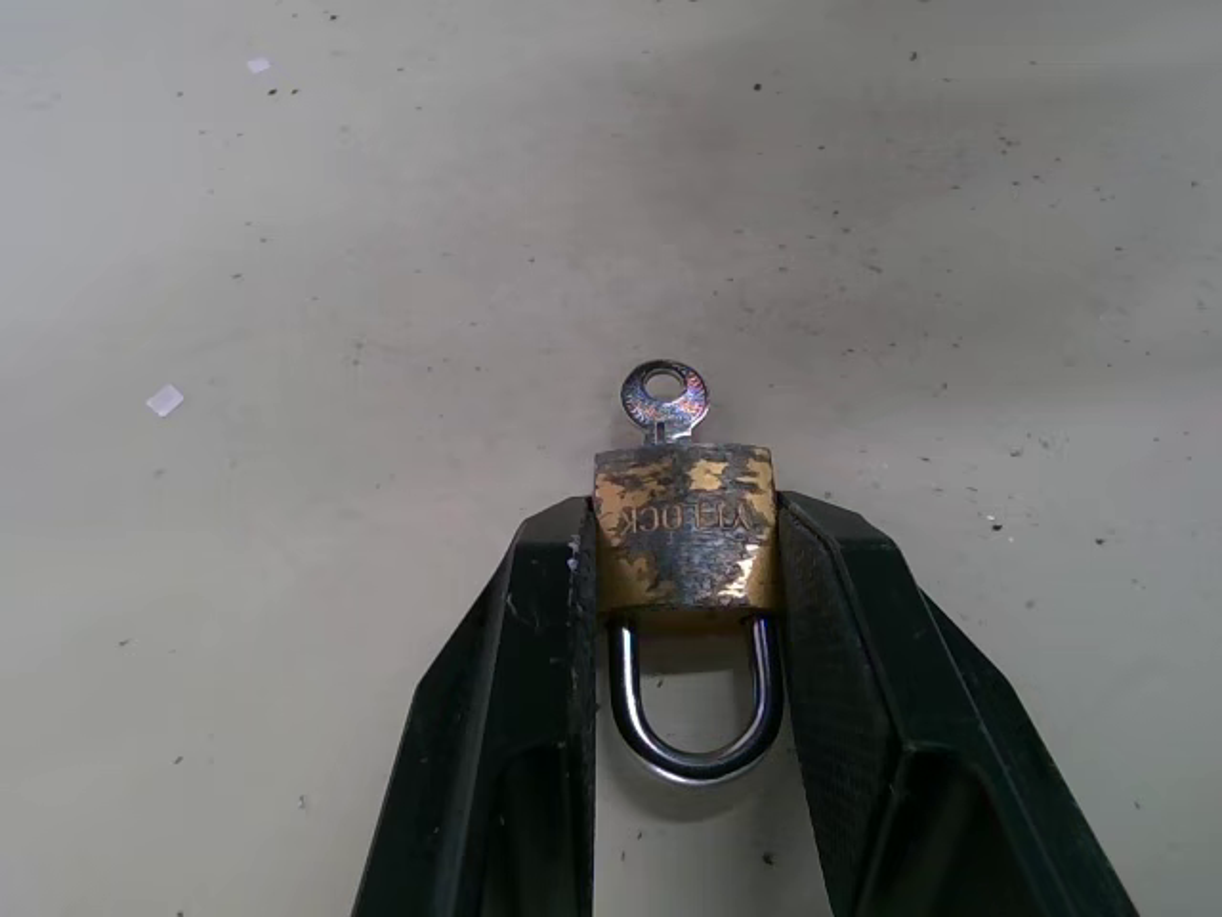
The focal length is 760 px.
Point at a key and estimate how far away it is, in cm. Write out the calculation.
Position in the image: (663, 402)
Endpoints: (641, 366), (691, 431)
Span in the image = √((691 - 641)² + (431 - 366)²) = 82 px
Actual span ≈ 1.2 cm
Depth = focal length × actual span / span in the image = 760 × 1.2 / 82 = 11.1 cm
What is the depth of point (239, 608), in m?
0.105
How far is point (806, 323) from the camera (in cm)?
12.1
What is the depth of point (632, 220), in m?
0.133
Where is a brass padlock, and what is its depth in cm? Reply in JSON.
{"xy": [686, 530], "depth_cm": 9.2}
